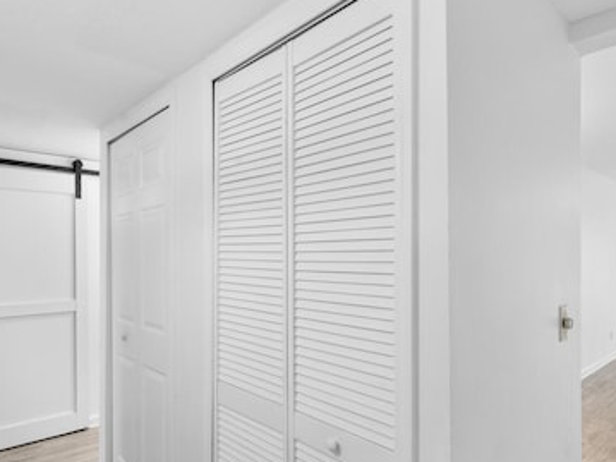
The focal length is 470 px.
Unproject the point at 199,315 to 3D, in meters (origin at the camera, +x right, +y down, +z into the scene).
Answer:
(-0.47, 0.38, 2.06)

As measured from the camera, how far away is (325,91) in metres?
1.45

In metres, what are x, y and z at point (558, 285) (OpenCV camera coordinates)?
(0.87, 0.19, 1.55)

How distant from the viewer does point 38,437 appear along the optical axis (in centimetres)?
367

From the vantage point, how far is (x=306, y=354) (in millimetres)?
1492

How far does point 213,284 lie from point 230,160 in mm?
518

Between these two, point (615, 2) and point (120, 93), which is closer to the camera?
point (615, 2)

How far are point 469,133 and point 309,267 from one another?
64cm

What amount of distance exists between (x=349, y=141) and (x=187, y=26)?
883 millimetres

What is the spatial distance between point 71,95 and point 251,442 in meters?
2.00

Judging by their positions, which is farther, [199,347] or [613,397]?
[613,397]

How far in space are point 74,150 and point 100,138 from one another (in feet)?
2.13

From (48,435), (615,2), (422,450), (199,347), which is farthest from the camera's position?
(48,435)

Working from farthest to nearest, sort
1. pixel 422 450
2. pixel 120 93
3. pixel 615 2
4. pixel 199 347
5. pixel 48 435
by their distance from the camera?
pixel 48 435 → pixel 120 93 → pixel 199 347 → pixel 615 2 → pixel 422 450

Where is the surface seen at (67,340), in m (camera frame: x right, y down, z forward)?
(-1.95, 0.91, 3.89)

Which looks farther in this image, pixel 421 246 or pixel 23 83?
pixel 23 83

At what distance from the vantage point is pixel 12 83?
240 cm

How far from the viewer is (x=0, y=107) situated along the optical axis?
9.06 ft

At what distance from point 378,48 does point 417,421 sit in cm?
97

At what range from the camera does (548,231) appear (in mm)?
1501

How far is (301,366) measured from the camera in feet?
4.96

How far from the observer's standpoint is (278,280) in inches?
64.1

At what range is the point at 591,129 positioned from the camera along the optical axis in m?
3.47
